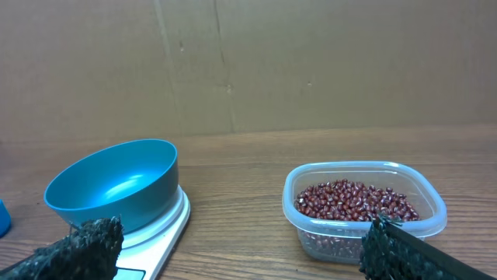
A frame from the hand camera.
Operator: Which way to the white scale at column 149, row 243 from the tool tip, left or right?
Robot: Left
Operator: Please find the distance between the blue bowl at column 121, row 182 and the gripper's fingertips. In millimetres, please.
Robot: 376 millimetres
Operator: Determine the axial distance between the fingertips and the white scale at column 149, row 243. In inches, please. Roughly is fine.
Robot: 6 inches
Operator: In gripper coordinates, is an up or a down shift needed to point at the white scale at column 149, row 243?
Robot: Down
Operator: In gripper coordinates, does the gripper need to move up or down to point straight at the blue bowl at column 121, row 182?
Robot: Down
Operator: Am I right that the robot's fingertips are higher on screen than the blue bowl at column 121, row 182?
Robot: No
